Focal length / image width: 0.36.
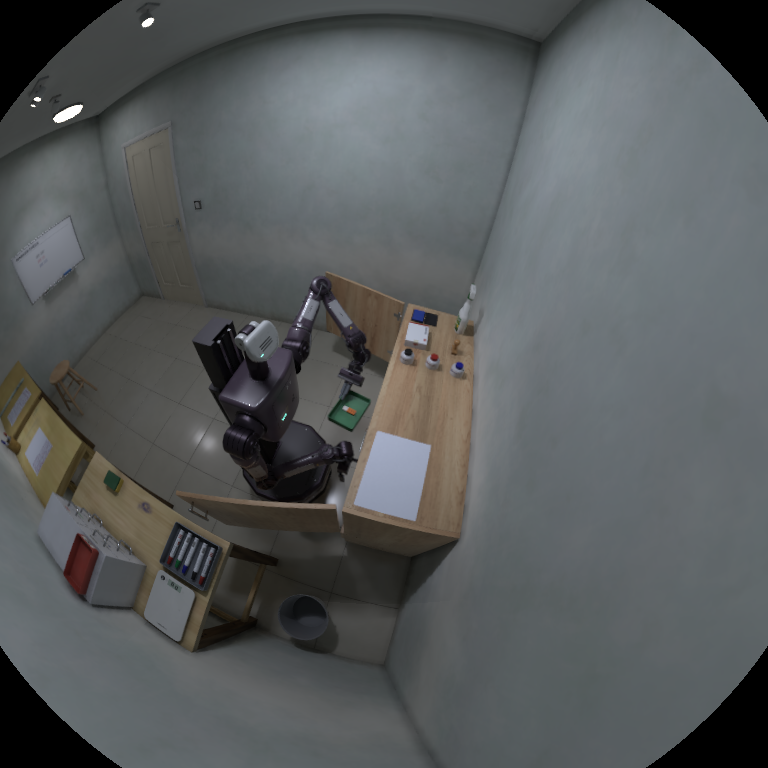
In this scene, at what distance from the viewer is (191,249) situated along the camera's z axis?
2068 mm

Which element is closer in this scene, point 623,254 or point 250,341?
point 623,254

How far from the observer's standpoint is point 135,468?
143.4 centimetres

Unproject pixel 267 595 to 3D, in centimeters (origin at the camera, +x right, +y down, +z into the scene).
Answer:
(-65.3, 118.5, 116.1)

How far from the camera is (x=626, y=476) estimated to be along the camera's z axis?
0.258m

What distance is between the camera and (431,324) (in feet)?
4.876

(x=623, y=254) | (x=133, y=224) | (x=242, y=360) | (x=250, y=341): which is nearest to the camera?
(x=623, y=254)

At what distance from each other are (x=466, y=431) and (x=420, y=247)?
4.266ft

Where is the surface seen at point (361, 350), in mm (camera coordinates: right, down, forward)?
(-98, -146, 1216)

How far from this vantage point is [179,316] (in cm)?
249.6

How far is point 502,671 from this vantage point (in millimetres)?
282

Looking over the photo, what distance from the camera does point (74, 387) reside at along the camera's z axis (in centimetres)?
168.8

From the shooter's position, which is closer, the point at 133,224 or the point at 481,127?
the point at 481,127

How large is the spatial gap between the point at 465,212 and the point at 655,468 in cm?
173.6

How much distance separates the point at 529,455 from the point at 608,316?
345 mm

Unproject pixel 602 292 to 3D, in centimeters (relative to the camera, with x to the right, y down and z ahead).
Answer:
(40.5, -16.9, 38.9)

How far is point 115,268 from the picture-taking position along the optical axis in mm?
2097

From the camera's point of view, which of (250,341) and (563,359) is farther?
(250,341)

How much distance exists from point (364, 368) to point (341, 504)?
1127 mm

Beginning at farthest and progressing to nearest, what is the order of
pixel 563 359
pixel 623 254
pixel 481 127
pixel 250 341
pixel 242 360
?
pixel 481 127 → pixel 242 360 → pixel 250 341 → pixel 563 359 → pixel 623 254

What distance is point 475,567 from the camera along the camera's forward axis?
61.2 centimetres

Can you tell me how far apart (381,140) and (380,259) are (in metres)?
0.857

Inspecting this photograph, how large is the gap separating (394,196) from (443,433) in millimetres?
1459
